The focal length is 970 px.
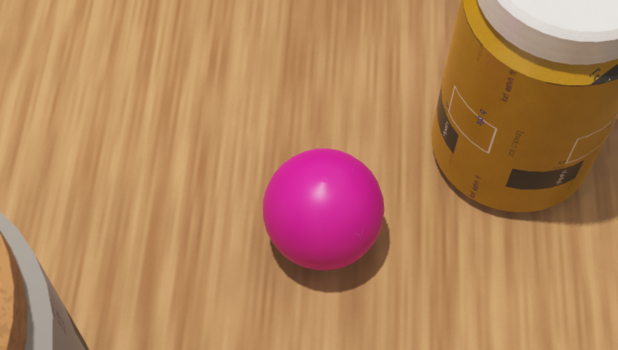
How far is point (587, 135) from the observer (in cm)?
31.6

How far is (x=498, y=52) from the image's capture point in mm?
291

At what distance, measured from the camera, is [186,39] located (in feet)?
1.32

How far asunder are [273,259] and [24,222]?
9.4 centimetres

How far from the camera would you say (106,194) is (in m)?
0.37

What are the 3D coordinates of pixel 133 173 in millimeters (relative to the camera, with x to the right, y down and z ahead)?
(-68, 0, 373)

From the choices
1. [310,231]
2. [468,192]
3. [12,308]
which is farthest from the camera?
[468,192]

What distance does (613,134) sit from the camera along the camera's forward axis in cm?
38.3

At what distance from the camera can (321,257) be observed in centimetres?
32.7

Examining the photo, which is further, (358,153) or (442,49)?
(442,49)

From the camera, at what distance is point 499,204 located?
0.36 metres

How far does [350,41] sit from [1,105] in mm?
143

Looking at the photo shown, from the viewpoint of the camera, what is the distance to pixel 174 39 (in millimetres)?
404

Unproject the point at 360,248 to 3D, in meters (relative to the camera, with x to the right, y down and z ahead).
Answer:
(0.017, 0.025, 0.330)

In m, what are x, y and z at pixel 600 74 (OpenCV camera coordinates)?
(0.086, -0.030, 0.287)

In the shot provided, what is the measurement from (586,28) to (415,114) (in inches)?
4.77

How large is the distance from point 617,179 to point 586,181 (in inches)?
0.48

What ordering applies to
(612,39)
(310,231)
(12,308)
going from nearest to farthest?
(12,308) < (612,39) < (310,231)

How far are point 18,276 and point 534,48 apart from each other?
160mm

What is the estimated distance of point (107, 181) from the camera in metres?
0.37

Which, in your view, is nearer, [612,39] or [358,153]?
[612,39]

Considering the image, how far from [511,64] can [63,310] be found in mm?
149
